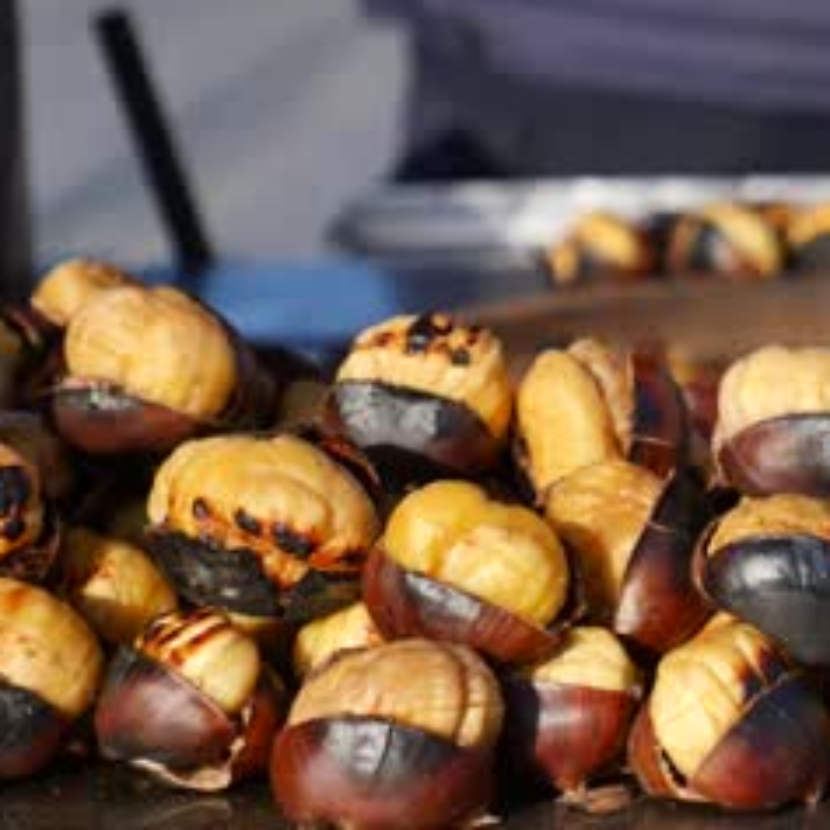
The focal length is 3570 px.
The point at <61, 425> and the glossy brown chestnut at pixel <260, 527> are 5.2 cm apart.
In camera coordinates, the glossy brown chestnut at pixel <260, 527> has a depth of 50.4 cm.
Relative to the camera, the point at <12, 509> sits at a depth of 52.0 cm.
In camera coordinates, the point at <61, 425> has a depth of 54.0 cm.
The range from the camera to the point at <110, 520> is 55.1 cm.
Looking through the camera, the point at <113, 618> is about 52.8 cm away.
